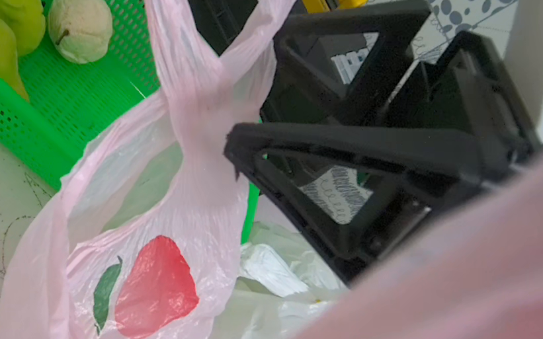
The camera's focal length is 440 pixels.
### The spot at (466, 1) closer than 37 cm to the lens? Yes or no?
no

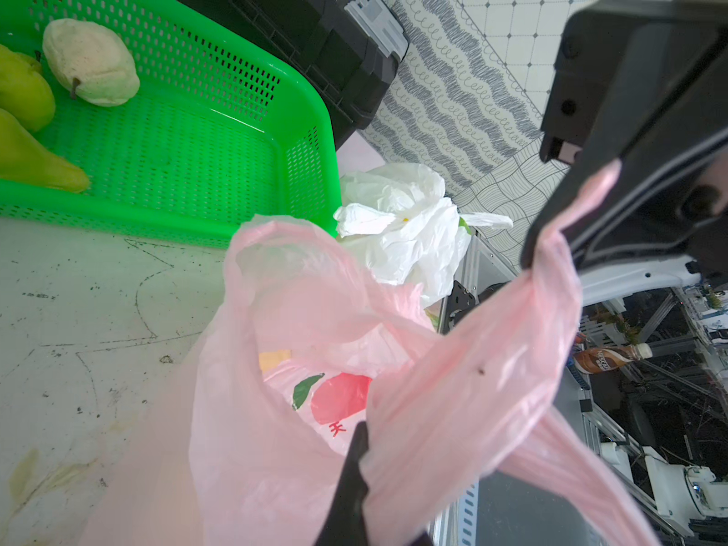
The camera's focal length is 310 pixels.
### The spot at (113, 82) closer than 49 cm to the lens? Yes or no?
yes

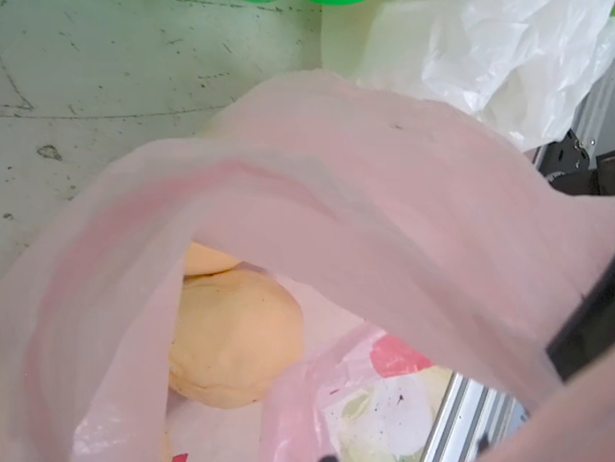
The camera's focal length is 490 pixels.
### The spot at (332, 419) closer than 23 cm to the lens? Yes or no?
no

